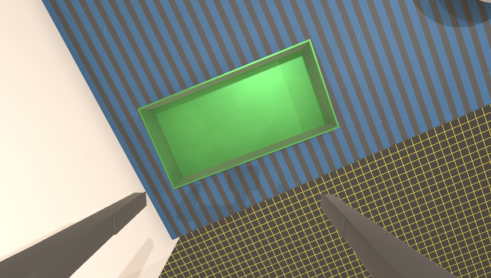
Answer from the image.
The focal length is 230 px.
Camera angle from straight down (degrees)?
9
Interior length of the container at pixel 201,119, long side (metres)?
0.233
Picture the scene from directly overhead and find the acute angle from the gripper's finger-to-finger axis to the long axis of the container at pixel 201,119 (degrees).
21
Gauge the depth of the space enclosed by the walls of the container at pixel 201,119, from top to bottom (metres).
0.043
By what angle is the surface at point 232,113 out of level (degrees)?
0
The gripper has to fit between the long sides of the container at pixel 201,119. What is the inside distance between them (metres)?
0.114
